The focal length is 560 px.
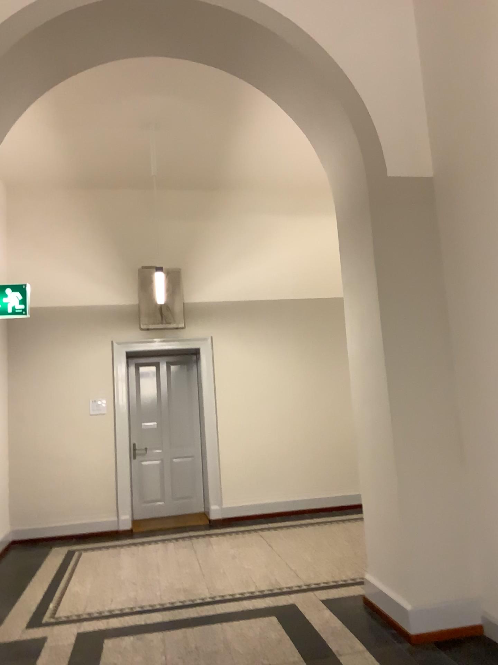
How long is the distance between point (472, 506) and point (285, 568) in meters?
2.01

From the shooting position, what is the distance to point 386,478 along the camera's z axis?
12.6 ft

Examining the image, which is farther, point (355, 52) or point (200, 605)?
point (200, 605)

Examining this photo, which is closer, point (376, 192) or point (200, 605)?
point (376, 192)

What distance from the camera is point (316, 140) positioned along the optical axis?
435cm

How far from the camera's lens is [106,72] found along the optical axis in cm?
475

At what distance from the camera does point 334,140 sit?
4.14 m

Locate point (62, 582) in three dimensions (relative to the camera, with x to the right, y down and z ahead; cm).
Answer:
(-166, 222, 490)

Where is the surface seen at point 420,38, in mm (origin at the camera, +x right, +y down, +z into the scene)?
(1228, -2102, 4008)

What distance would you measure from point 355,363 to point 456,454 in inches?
35.3

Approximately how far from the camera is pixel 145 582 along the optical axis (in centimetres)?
488

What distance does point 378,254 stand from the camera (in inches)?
149

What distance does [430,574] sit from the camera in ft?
11.5

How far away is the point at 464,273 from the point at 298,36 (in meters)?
1.99

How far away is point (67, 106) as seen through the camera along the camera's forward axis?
485 centimetres

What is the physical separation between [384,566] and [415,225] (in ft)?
7.78

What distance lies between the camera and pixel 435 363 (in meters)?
3.72

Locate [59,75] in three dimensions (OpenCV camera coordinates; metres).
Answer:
(-1.37, -1.84, 4.00)

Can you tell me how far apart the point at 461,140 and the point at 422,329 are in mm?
1234

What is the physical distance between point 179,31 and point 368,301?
2412mm
